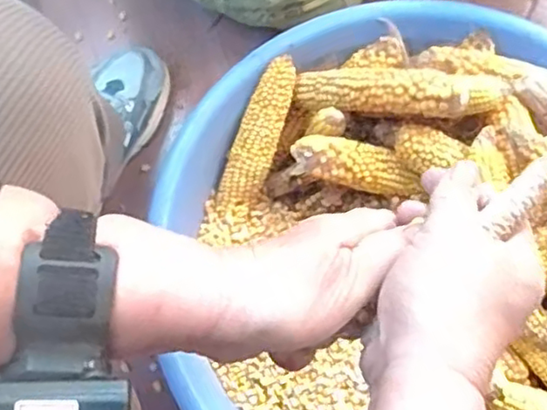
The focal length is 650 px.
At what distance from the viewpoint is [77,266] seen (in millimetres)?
254

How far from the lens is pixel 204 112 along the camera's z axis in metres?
0.62

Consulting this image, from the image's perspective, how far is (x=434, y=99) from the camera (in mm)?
536

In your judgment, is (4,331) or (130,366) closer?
(4,331)

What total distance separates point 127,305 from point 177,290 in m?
0.02

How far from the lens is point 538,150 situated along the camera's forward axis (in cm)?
52.6

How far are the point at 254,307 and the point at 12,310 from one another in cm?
9.5

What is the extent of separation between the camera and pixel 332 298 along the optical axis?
0.28 meters

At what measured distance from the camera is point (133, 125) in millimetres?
710

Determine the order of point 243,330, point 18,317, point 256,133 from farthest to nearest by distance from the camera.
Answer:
point 256,133
point 243,330
point 18,317

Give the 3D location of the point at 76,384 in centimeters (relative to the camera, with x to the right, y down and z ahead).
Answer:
(-7.8, 7.1, 25.5)

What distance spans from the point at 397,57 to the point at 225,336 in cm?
42.7

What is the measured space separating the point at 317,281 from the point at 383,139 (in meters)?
0.36

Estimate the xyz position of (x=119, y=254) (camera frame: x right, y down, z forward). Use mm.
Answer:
(-63, 20, 263)

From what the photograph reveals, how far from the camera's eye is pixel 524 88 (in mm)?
564

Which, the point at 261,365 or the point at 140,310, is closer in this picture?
the point at 140,310

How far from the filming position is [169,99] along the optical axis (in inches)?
31.11

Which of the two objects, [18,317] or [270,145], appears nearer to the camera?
[18,317]

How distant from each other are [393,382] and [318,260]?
5.9 cm

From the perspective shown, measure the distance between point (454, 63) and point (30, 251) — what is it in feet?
1.46

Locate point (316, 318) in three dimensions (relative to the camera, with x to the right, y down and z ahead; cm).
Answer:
(1.8, 4.8, 27.5)

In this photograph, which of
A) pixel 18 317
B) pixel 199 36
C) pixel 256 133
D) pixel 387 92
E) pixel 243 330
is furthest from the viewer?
pixel 199 36

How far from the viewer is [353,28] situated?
0.64 m
